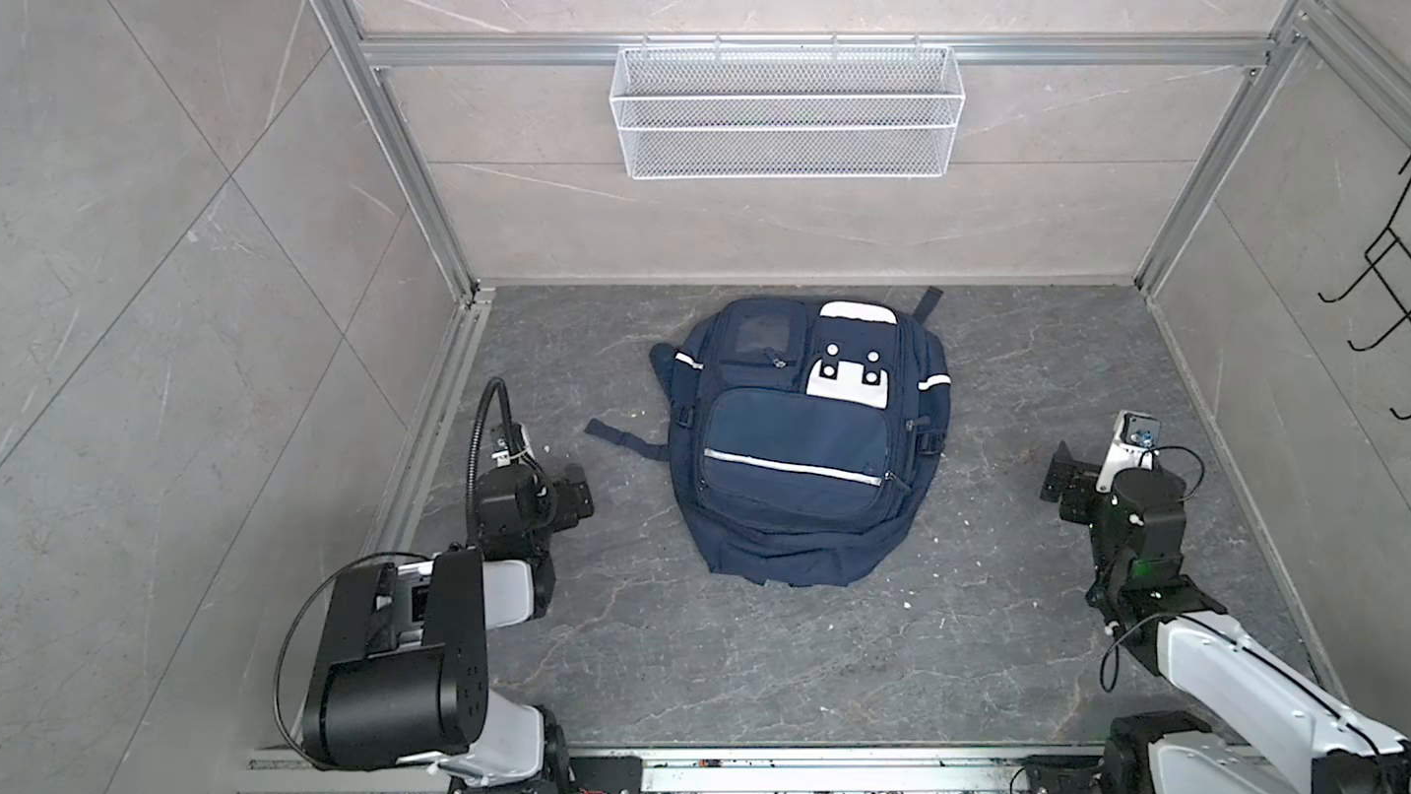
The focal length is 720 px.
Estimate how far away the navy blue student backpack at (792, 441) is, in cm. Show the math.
Real span: about 43.6 cm
Endpoints: (637, 452), (947, 430)
Span in the image = sqrt((947 - 637)^2 + (452 - 430)^2) = 311 px
Depth = focal length * real span / span in the image = 720 * 43.6 / 311 = 100.9 cm
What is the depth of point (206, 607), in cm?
72.0
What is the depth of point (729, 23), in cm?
92.3
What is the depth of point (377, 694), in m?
0.442
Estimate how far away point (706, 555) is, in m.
0.903
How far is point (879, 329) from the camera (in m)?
1.060
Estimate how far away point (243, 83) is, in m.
0.761
